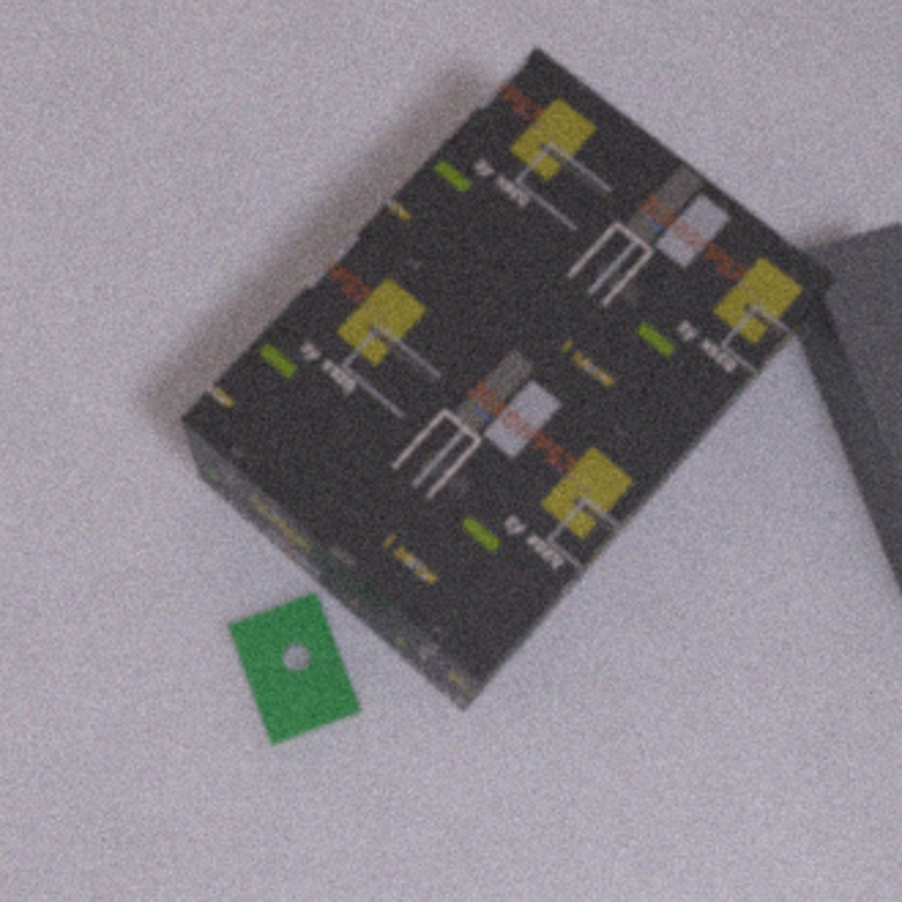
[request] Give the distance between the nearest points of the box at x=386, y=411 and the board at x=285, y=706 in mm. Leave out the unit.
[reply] 5
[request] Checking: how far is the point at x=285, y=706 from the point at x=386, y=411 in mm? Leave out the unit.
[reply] 168
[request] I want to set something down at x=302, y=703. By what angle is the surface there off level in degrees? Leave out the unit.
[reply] 0
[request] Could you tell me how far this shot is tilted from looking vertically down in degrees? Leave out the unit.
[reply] 16
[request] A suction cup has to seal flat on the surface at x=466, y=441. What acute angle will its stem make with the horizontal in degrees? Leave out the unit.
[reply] 90
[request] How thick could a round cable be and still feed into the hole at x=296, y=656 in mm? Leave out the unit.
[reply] 14
